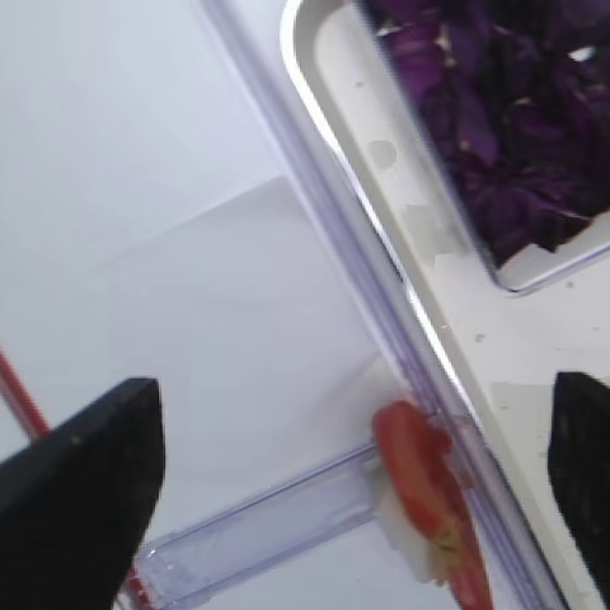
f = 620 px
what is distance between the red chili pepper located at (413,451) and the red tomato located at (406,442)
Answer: 0.4cm.
